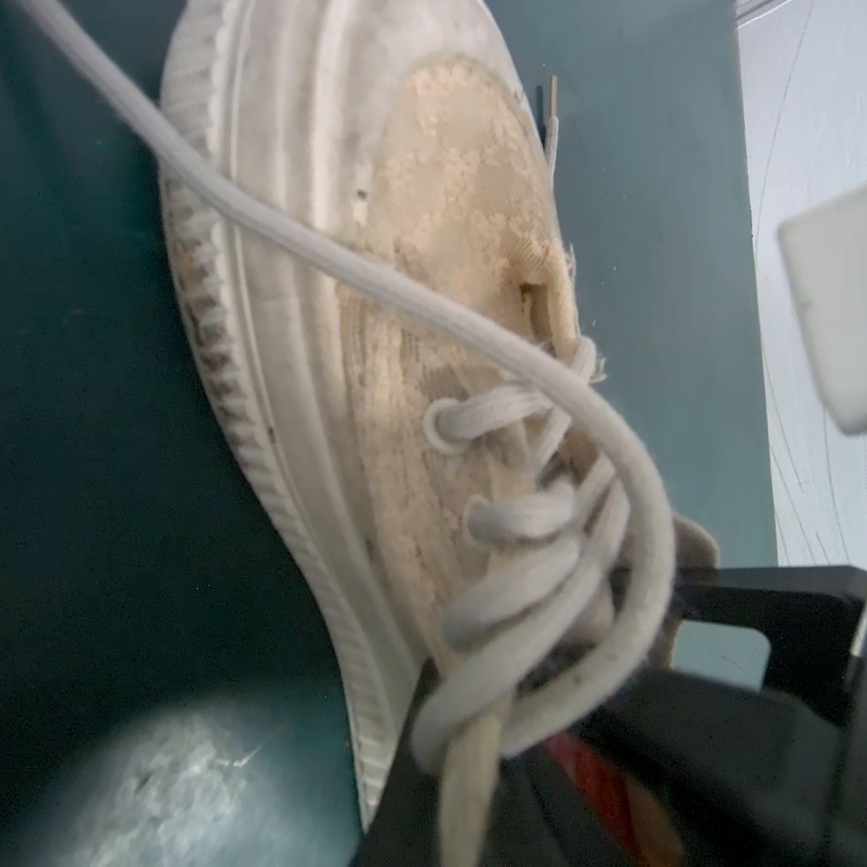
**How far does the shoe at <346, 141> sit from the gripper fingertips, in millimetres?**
97

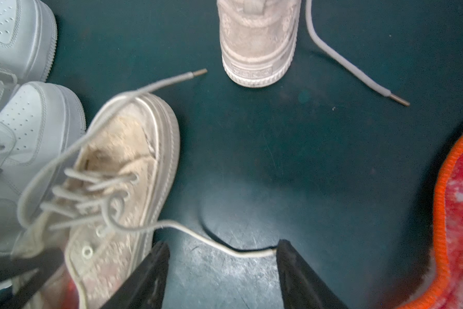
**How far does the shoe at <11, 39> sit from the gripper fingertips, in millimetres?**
380

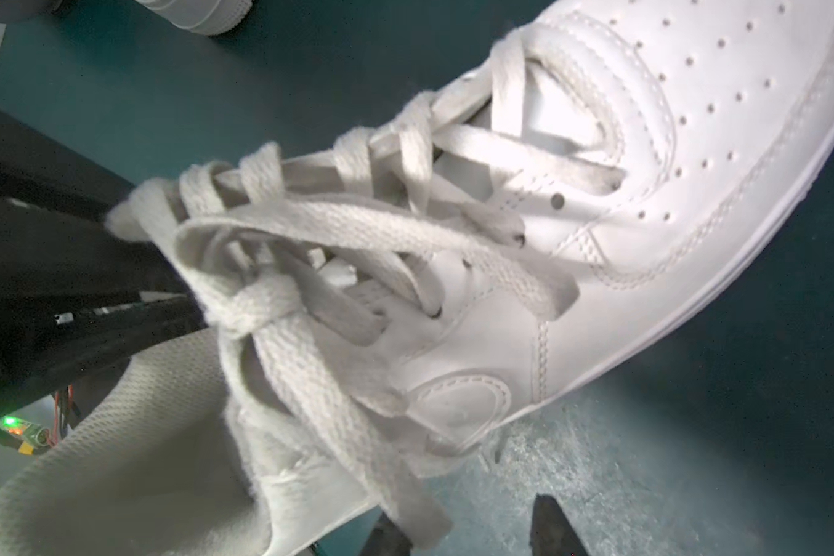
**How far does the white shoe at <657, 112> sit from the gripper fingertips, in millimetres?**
106

